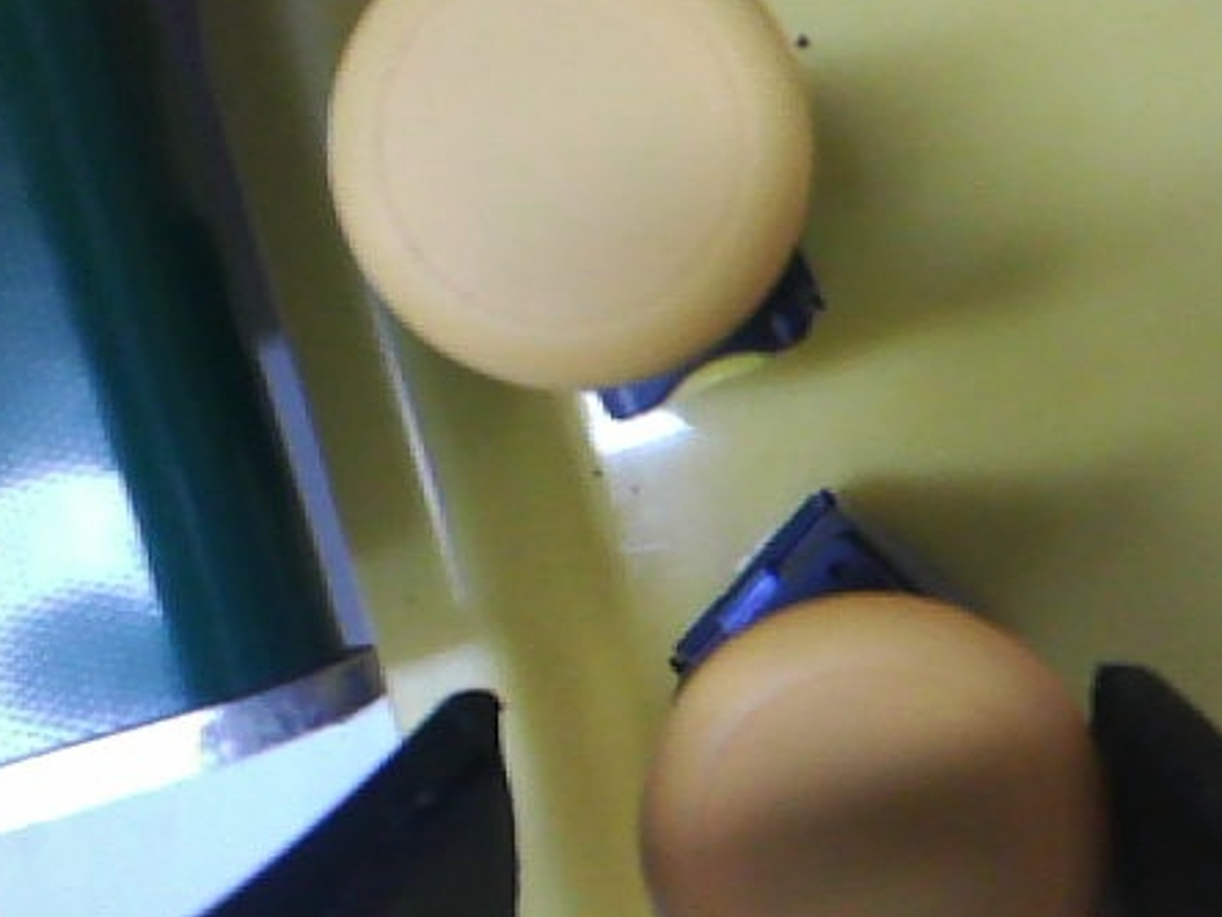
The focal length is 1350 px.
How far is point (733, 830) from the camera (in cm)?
10.7
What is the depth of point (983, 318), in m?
0.186
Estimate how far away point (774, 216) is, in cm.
10.9
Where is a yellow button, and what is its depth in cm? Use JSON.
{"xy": [568, 122], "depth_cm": 10.7}
